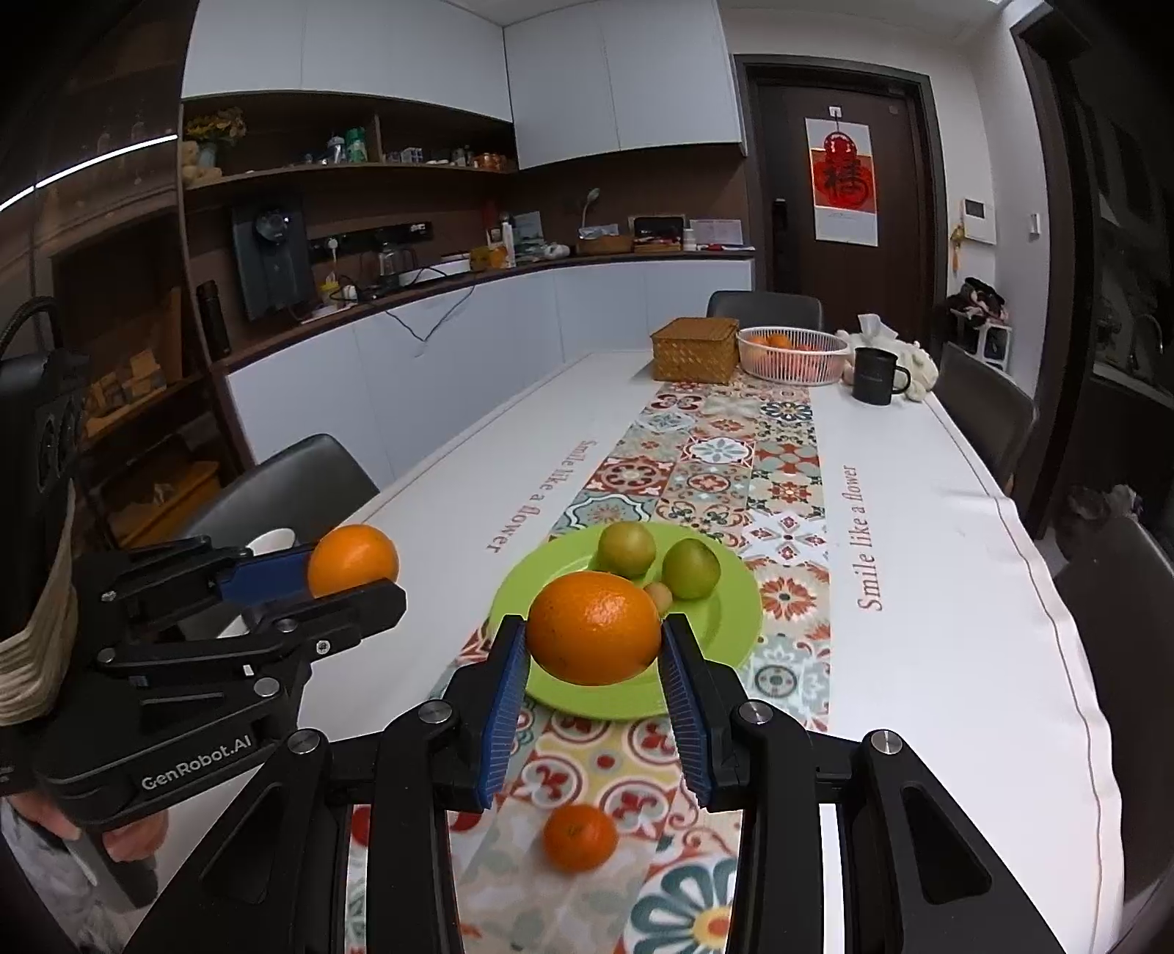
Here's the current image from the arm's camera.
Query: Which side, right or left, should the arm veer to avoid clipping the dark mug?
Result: left
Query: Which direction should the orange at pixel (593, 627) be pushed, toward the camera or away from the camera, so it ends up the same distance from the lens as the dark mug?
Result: away from the camera
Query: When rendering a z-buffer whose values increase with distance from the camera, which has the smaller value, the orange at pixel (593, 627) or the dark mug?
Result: the orange
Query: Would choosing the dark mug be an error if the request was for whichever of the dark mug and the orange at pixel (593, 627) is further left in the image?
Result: yes
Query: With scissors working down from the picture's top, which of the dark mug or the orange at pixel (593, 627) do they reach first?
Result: the dark mug
